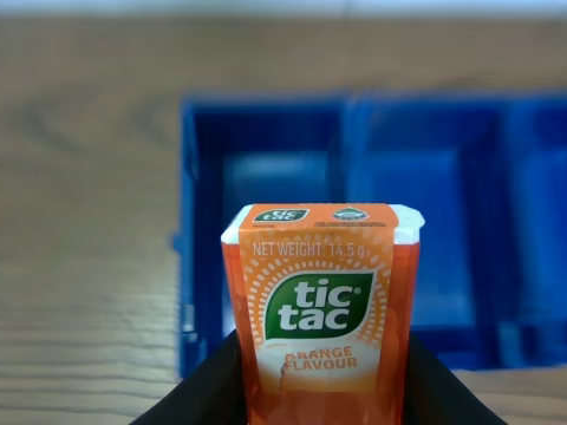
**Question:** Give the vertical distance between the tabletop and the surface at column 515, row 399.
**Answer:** 0 millimeters

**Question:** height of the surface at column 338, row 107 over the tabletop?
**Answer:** 77 millimeters

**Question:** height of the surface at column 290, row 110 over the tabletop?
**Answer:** 75 millimeters

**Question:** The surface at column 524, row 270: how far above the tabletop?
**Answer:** 79 millimeters

